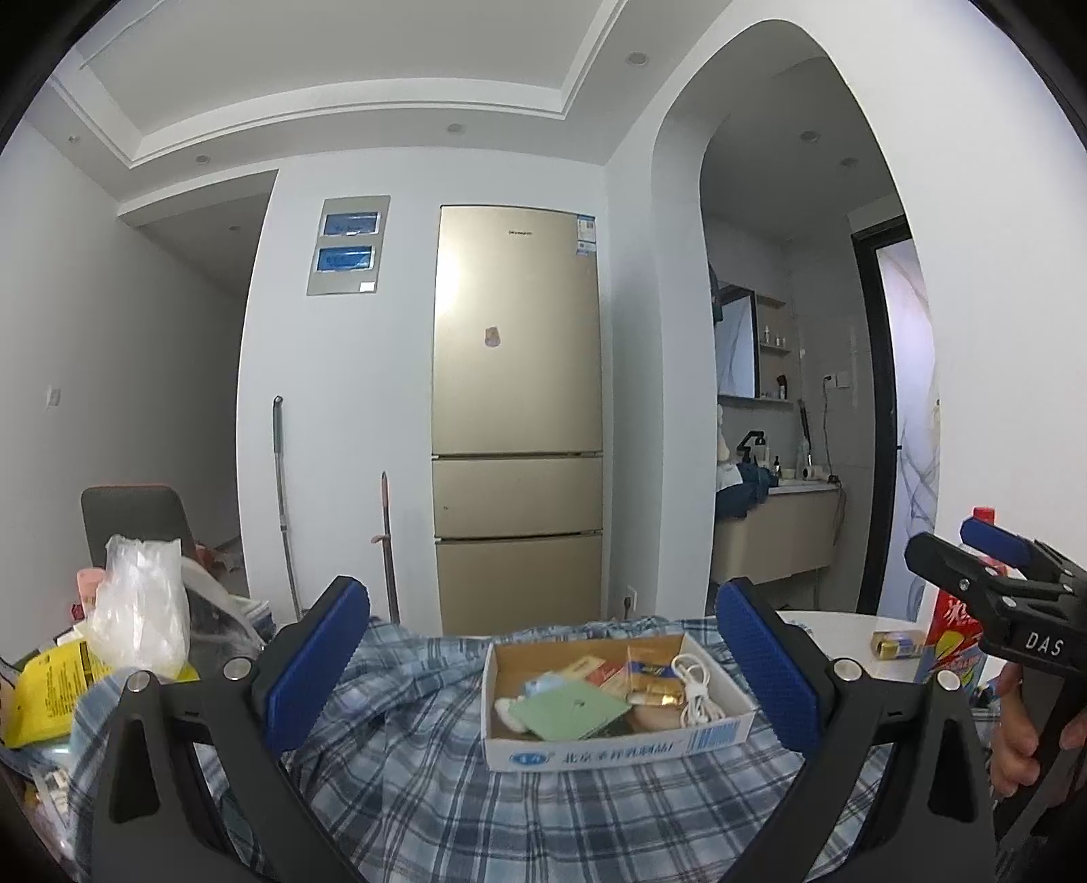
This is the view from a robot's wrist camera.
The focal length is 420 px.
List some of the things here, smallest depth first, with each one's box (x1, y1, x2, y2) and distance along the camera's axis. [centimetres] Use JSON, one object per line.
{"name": "white coiled cable", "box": [671, 653, 726, 727], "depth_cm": 33.1}
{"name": "yellow plastic package", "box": [627, 646, 685, 707], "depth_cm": 36.2}
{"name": "white cardboard box", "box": [481, 635, 756, 772], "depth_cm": 45.0}
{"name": "white round table", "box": [779, 610, 1004, 684], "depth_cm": 46.7}
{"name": "gold refrigerator", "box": [432, 206, 603, 635], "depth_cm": 124.5}

